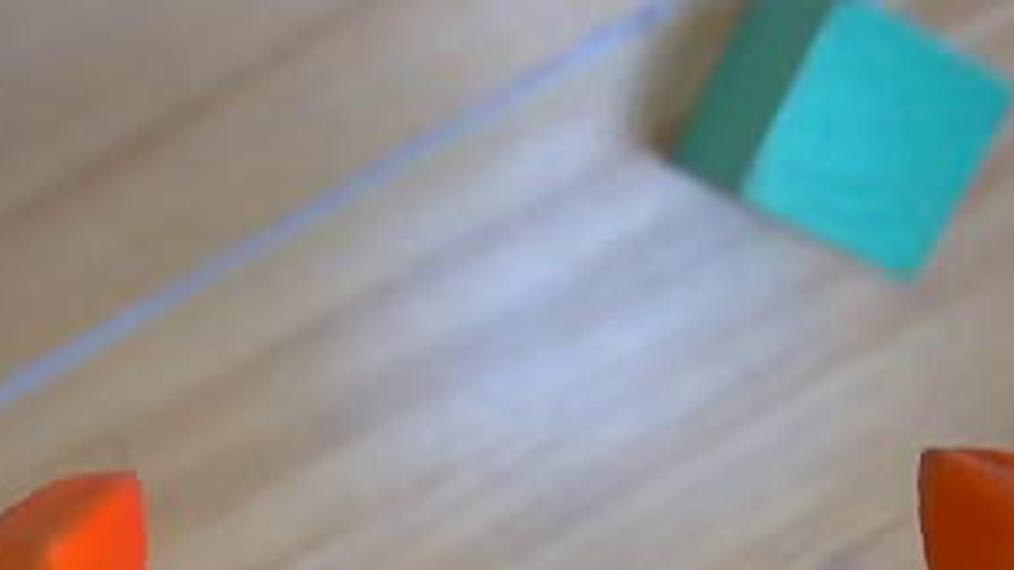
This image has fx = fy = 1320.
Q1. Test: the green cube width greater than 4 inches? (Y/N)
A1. N.

